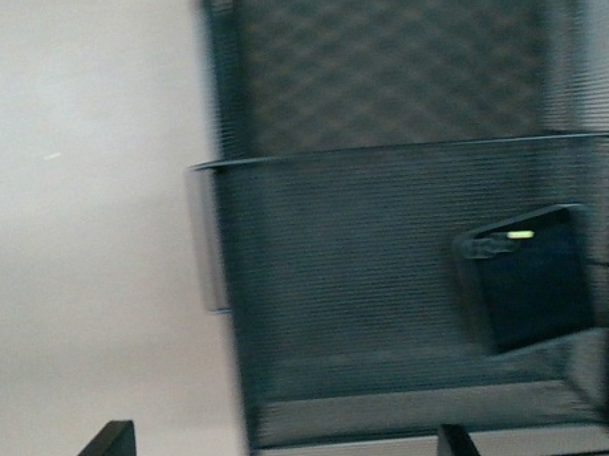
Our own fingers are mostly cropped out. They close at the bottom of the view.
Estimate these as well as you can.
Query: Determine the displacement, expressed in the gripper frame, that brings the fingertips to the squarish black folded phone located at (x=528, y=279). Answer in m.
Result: right by 0.132; up by 0.026; forward by 0.142
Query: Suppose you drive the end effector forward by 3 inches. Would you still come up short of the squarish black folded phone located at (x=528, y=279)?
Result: Yes
